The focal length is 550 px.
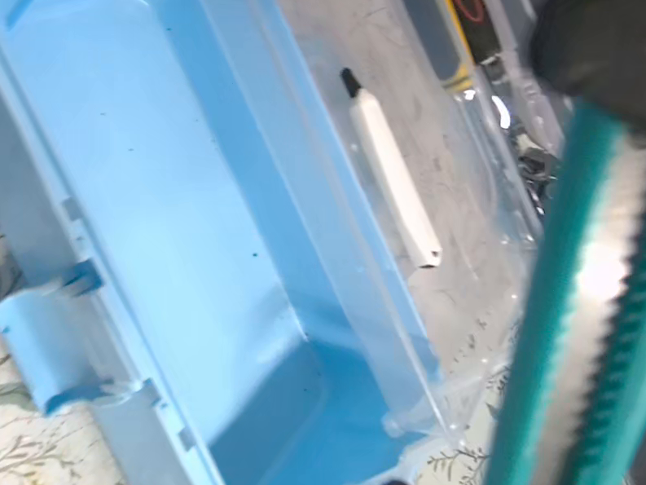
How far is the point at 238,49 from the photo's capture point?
0.221 meters

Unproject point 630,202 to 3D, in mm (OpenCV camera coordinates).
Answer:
(54, -8, 123)

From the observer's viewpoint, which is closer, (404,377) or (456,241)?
(404,377)

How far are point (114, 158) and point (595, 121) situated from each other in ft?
0.667

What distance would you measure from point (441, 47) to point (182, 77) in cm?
13.3

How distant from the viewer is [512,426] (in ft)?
0.435

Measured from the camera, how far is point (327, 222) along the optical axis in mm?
242

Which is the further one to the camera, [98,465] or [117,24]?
[117,24]

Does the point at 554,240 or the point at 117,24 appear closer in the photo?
the point at 554,240

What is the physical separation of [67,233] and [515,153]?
227mm

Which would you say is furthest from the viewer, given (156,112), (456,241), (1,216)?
(456,241)

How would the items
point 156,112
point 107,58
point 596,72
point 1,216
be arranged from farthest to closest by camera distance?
point 156,112 > point 107,58 > point 1,216 > point 596,72

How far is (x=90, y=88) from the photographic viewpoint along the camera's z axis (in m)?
0.250

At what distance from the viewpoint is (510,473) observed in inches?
5.23

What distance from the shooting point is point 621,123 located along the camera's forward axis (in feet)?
0.389

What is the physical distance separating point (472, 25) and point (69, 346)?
240mm

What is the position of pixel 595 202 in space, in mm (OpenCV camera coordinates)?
(48, -8, 121)

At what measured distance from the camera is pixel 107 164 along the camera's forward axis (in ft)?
0.826

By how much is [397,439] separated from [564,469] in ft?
0.545

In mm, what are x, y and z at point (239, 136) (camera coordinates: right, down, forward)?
(-48, -55, 301)

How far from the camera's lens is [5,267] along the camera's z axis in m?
0.206

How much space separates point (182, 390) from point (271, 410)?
62mm

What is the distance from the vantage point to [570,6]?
0.116 m
